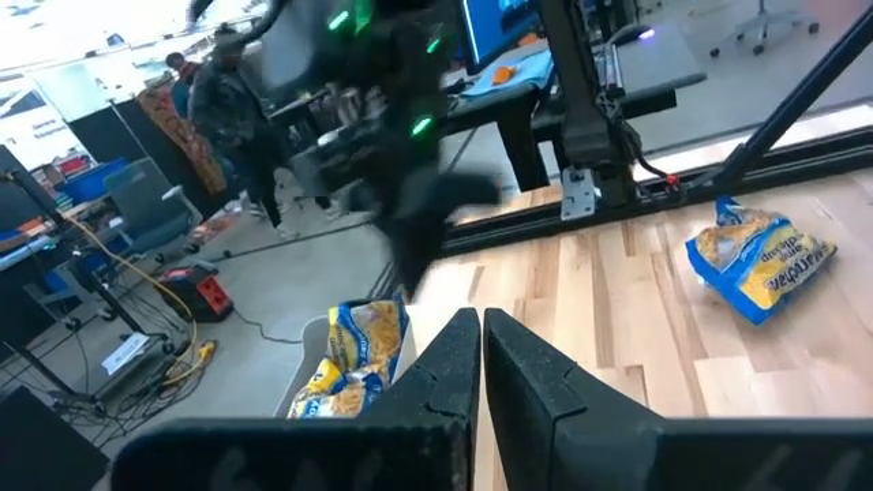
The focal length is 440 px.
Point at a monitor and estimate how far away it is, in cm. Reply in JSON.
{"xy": [495, 21], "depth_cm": 92.5}
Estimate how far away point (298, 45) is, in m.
0.267
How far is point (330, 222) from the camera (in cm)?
386.4
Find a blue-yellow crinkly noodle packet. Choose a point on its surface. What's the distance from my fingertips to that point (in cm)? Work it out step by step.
Where the fingertips would meet: at (481, 327), depth ≈ 11.0 cm
Blue-yellow crinkly noodle packet: at (756, 258), depth ≈ 40.6 cm
Ahead = object depth - fingertip depth = 40.6 - 11.0 = 29.6 cm
Right of the fingertips ≈ 28.3 cm
Down from the fingertips ≈ -1.1 cm
Total distance = √(ahead² + right² + down²) = √(29.6² + 28.3² + (-1.1)²) = 41.0 cm
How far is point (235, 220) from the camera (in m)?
5.037
